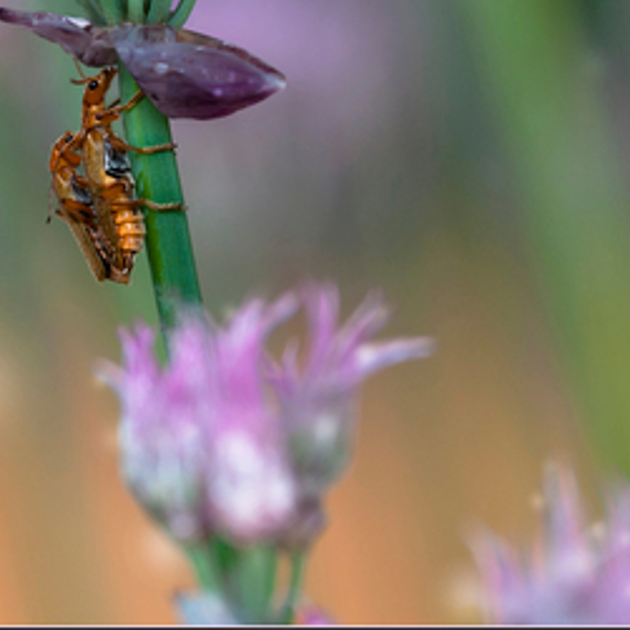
Question: Guess the length of the insect located at (101, 184).
Answer: 1.1cm

Question: distance from camera to the insect located at (101, 184)?
a: 7.1cm
b: 3.5cm
Answer: a

Question: How far from the insect located at (101, 184) is the dried flower sheath located at (164, 64)?
Answer: 1.6cm

